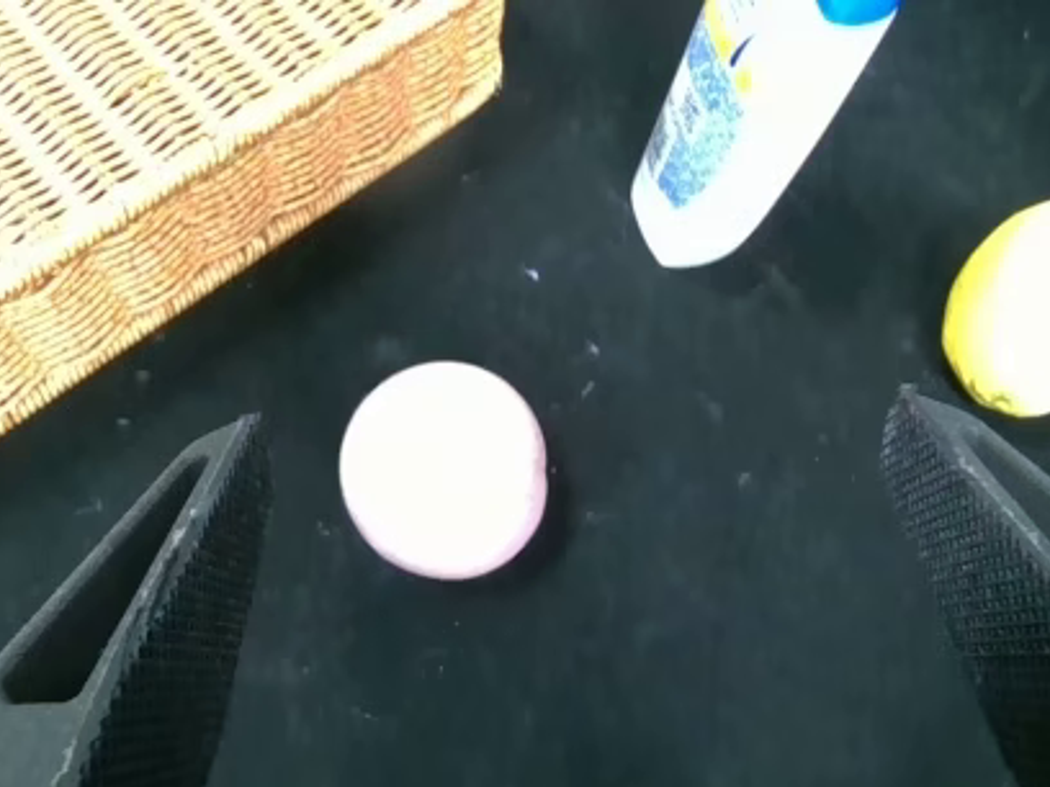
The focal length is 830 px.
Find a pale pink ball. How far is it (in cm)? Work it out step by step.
Position in the image: (441, 441)
Endpoints: (443, 363), (443, 577)
Span in pixels = 577 − 363 = 214 px
True span ≈ 6.6 cm
Distance from the camera = focal length × true span / span in pixels = 830 × 6.6 / 214 = 25.6 cm
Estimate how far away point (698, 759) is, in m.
0.269
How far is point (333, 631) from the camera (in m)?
0.272
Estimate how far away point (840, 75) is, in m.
0.219
